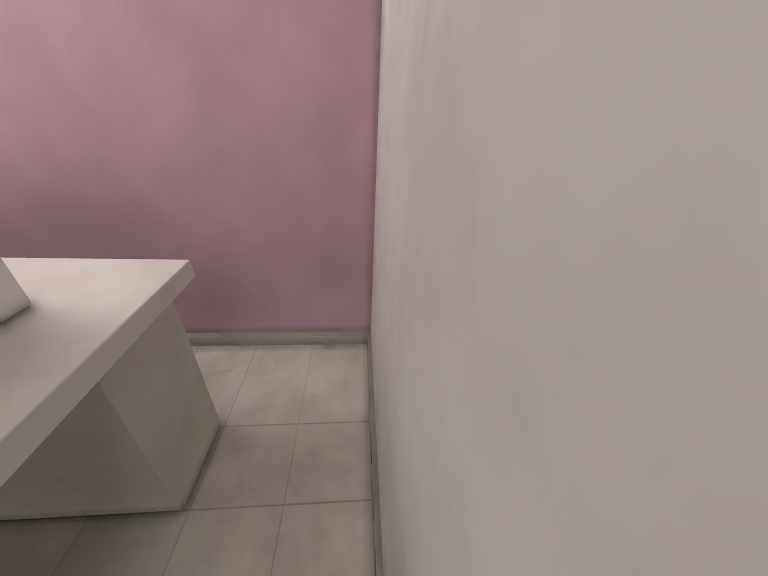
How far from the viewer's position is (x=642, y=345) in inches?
3.07

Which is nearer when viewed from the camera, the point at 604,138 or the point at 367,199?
the point at 604,138

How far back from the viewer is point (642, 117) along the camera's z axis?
78 mm

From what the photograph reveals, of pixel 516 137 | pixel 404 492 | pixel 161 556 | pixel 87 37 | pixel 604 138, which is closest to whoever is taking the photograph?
pixel 604 138

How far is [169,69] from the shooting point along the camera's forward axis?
3.360ft

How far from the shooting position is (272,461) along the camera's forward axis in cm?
112.8

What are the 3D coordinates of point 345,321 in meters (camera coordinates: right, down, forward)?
(-0.211, 0.184, 1.649)

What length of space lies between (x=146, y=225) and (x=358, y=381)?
1.168 metres

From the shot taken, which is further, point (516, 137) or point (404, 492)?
point (404, 492)

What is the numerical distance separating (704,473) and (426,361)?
0.263 meters

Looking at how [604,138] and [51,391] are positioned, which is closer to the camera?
[604,138]

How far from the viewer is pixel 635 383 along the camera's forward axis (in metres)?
0.080

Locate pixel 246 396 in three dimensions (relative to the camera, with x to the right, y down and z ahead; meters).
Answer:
(-0.623, 0.492, 1.364)

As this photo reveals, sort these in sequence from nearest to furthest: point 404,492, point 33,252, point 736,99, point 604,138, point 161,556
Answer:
point 736,99, point 604,138, point 404,492, point 161,556, point 33,252

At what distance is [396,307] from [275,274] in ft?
3.457

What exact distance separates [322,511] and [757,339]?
1226 mm

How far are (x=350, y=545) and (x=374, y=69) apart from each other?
1.574 meters

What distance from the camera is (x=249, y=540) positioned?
92.5 centimetres

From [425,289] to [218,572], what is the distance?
3.611ft

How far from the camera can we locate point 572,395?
0.103m

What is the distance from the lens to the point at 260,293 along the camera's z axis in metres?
1.517

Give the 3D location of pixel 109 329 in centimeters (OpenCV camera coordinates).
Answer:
(-56.6, 8.6, 62.0)

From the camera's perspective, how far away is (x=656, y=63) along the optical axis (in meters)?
0.075
